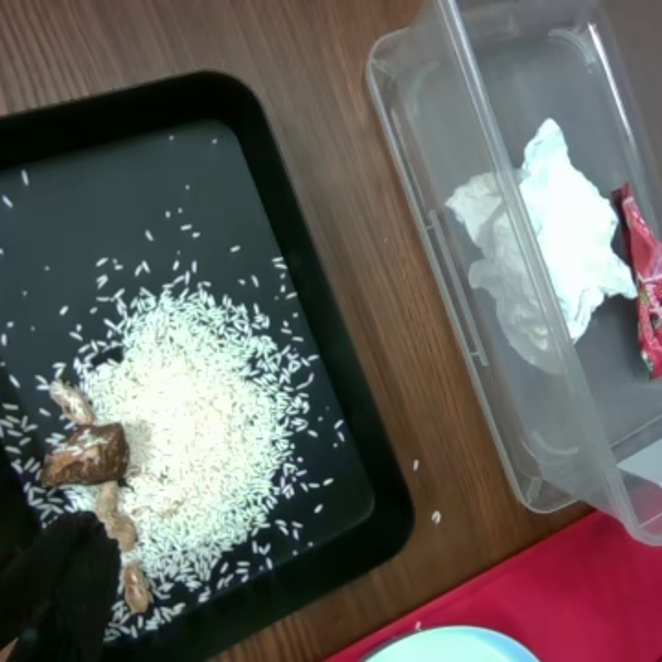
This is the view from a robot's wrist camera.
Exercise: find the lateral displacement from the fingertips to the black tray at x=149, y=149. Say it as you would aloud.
fourteen centimetres to the left
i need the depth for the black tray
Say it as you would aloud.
thirty-two centimetres
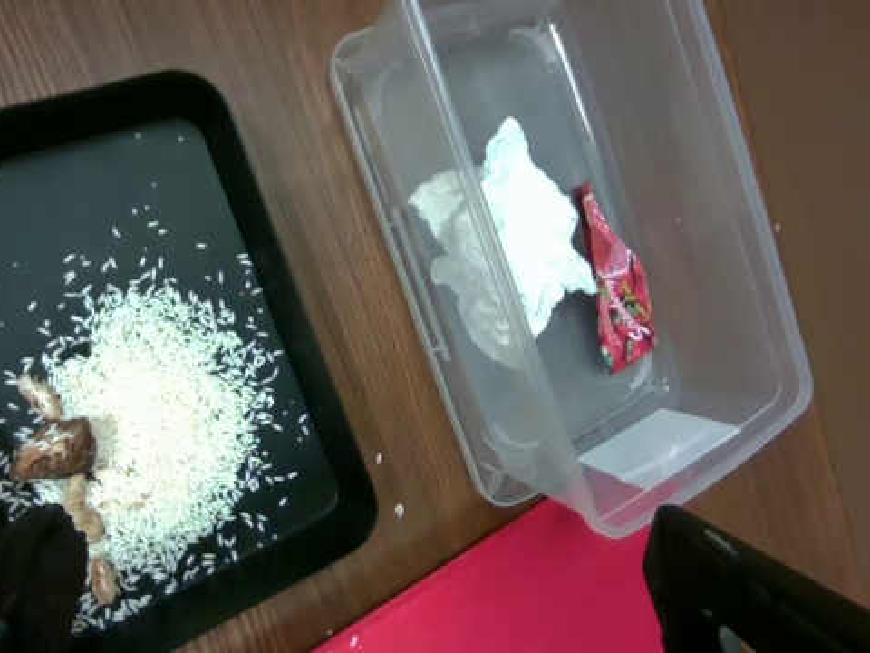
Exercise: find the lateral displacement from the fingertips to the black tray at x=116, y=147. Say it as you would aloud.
fourteen centimetres to the left
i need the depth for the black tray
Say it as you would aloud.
thirty-two centimetres
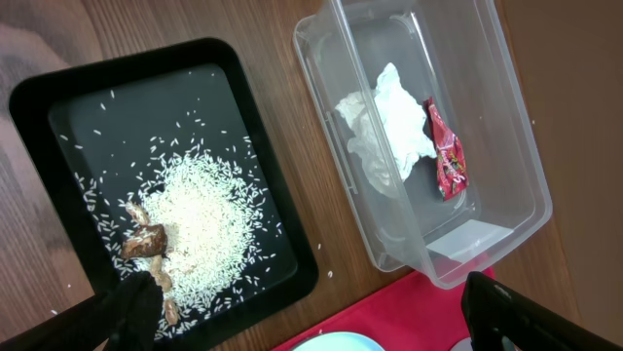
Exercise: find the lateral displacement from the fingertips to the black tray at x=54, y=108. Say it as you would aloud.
twenty-three centimetres to the left
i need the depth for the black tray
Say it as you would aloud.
twenty-nine centimetres
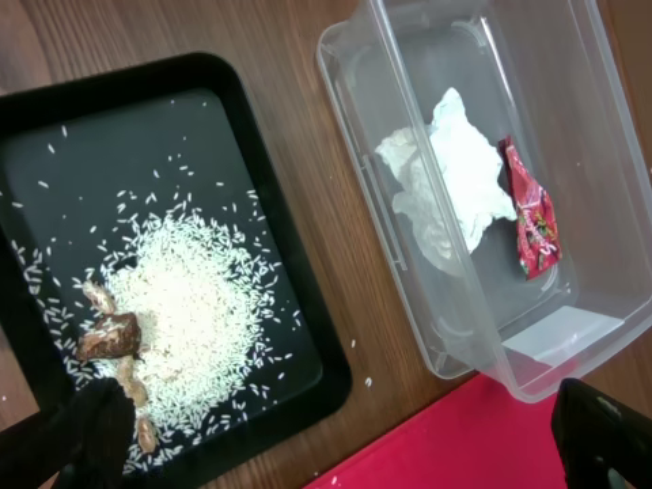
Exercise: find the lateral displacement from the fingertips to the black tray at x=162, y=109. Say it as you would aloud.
thirteen centimetres to the left
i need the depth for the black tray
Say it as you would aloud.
thirty-two centimetres
